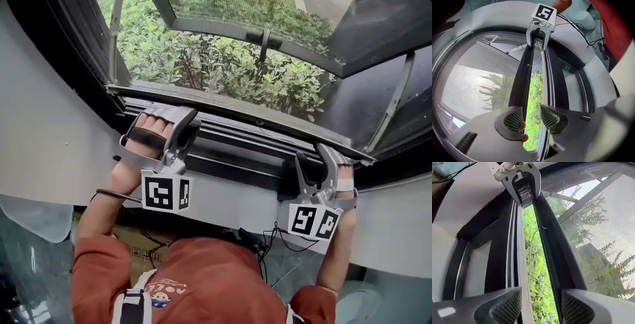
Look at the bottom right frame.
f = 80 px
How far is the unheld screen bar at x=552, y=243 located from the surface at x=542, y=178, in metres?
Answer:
0.392 m
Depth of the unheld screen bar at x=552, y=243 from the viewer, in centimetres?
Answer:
12.4 cm
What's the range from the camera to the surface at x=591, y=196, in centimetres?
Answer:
42.4 cm
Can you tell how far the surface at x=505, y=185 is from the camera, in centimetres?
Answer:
19.6 cm
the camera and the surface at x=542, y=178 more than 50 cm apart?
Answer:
no
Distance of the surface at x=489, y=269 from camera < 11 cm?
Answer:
no
